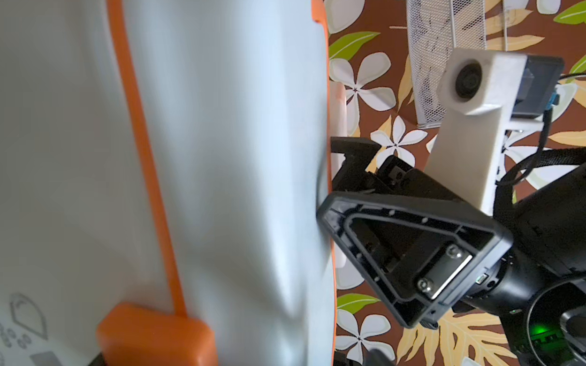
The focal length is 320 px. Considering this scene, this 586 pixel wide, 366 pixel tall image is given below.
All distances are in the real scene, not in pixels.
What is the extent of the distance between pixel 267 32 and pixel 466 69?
17.2 cm

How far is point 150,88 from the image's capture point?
0.190 feet

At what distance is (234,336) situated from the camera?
8.5 centimetres

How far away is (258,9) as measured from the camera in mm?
61

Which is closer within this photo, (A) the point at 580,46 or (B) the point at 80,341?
(B) the point at 80,341

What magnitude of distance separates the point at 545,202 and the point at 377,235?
0.132 m

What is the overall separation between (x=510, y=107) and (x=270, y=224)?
0.538ft

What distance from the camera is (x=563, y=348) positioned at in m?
0.243

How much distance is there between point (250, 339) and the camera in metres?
0.086

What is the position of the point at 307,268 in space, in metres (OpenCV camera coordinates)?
(0.004, 0.027, 0.109)

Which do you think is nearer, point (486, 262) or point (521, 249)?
point (486, 262)

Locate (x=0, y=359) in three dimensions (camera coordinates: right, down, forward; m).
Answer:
(-0.128, 0.072, 0.117)

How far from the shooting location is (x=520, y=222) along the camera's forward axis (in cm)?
23.7

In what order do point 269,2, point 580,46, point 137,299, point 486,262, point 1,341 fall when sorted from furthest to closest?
point 580,46 > point 486,262 > point 1,341 > point 137,299 > point 269,2

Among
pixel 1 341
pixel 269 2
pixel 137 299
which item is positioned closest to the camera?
pixel 269 2

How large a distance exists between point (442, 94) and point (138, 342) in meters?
0.210

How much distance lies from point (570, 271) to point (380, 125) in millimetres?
467

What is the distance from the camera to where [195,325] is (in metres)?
0.082

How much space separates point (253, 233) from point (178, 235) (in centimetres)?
1.9

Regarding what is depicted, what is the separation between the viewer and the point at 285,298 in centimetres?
8.7

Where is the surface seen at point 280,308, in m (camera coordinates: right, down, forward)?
(-0.004, 0.032, 0.087)

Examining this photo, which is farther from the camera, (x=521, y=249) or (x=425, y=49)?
(x=425, y=49)

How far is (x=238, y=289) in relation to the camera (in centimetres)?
8.2
